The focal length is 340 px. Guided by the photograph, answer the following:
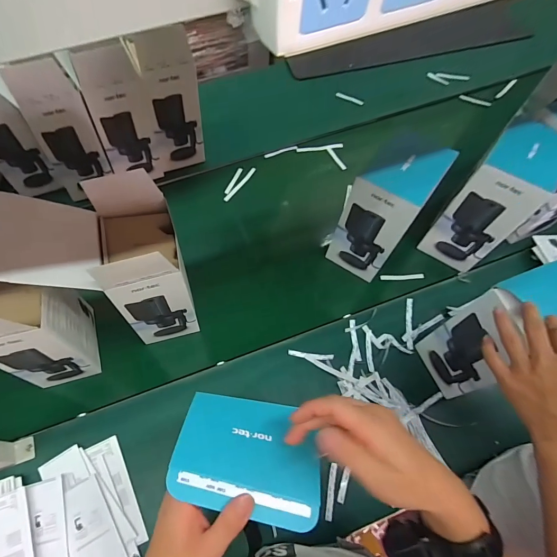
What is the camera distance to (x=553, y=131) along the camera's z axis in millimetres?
714

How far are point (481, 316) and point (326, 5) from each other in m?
0.494

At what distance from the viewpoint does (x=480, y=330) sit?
0.546 meters

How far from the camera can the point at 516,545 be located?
45.0cm

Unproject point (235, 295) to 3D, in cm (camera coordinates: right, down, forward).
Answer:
(-11.2, 4.8, 80.2)

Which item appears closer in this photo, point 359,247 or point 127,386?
point 359,247

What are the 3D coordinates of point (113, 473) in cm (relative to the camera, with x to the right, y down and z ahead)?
(-29.2, 34.4, 51.6)

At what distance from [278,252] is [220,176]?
0.537 m

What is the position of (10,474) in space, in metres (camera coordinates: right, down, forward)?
(-0.482, 0.350, 0.499)

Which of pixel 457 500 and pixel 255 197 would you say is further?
pixel 255 197

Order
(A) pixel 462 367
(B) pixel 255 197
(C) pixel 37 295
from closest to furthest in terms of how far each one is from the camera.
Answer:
(C) pixel 37 295, (A) pixel 462 367, (B) pixel 255 197

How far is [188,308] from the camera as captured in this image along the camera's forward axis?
0.595 metres

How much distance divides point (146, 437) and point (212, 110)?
102.9cm

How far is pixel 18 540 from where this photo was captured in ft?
1.420

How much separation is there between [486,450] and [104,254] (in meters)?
0.721

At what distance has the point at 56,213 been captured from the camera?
0.463 metres

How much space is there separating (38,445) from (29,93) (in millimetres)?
645

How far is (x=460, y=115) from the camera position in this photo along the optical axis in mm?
1199

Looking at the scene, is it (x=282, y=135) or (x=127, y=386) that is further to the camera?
(x=282, y=135)

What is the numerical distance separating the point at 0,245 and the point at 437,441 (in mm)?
749

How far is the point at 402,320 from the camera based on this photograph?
29.00 inches

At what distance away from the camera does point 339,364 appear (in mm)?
664

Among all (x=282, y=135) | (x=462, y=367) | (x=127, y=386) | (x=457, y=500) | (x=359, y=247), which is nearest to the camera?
(x=457, y=500)
